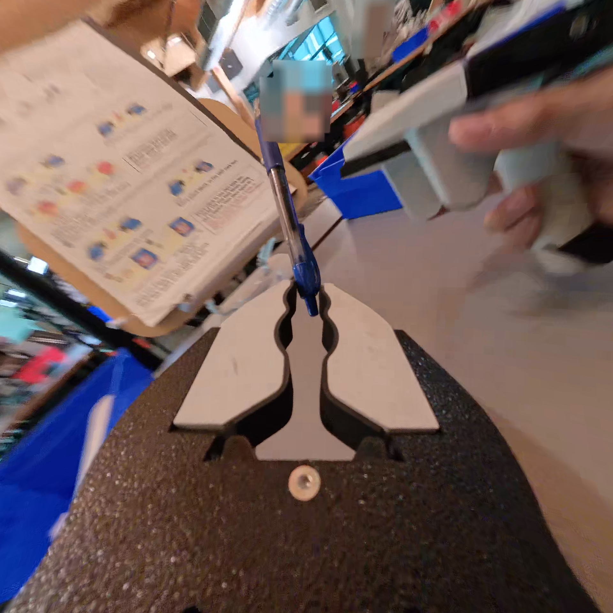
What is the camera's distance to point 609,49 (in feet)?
0.331

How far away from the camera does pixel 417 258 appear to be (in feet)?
0.931

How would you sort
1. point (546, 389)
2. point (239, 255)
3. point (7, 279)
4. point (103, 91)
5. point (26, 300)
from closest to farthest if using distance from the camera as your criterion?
point (546, 389) → point (239, 255) → point (103, 91) → point (7, 279) → point (26, 300)

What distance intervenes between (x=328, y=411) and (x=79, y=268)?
1.231 ft

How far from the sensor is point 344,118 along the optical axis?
7.127 ft

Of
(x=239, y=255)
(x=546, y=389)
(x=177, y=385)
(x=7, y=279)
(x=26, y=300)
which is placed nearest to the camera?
(x=177, y=385)

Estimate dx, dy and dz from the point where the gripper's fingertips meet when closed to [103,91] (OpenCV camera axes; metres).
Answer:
(-0.294, -0.301, 0.230)

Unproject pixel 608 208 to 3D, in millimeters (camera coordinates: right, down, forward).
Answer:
(158, -51, 134)

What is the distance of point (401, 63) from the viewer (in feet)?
7.950

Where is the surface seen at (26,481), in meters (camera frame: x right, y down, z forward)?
(-0.353, 0.220, 0.324)

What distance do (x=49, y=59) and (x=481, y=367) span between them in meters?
0.669

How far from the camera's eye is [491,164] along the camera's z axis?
0.402 ft

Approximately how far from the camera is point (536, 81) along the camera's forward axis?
109 millimetres

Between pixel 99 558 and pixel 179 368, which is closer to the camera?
pixel 99 558

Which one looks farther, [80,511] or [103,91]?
[103,91]

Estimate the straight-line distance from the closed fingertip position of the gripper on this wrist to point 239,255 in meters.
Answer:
0.231

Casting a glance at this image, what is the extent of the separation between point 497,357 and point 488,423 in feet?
0.424

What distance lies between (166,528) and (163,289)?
1.067 feet

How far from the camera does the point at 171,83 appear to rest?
396 mm

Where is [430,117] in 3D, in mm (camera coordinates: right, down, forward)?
(54, -83, 113)

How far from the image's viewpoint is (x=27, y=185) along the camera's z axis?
31.9cm

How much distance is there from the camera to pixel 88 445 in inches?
10.85

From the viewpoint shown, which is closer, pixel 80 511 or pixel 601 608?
pixel 80 511

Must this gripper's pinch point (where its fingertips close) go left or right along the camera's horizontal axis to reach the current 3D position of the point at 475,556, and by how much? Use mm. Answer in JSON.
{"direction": "right", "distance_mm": 27}

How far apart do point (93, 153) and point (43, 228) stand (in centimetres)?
12.1

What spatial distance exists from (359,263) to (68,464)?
0.472 m

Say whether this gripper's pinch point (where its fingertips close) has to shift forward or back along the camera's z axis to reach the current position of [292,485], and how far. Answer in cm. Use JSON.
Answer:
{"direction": "back", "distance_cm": 9.4}
